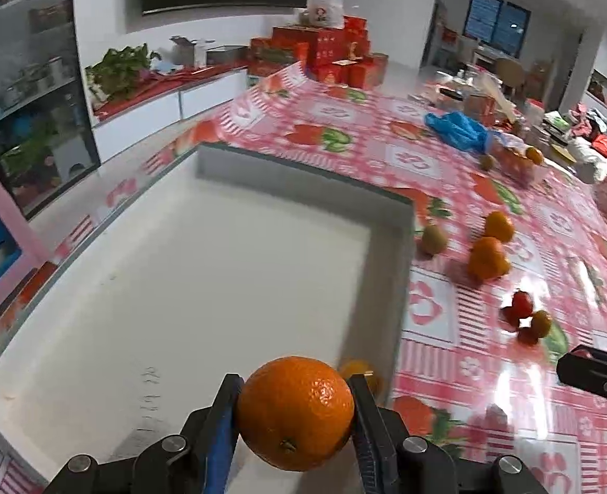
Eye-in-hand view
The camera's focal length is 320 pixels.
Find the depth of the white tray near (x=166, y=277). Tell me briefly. 0.215 m from the camera.
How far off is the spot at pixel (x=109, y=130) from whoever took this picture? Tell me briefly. Depth: 1.239 m.
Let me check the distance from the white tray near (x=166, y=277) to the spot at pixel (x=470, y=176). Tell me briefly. Estimated: 0.407 m.
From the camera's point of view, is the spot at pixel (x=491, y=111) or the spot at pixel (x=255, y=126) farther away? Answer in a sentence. That's the spot at pixel (x=491, y=111).
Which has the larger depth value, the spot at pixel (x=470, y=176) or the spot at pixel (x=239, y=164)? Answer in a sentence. I think the spot at pixel (x=470, y=176).
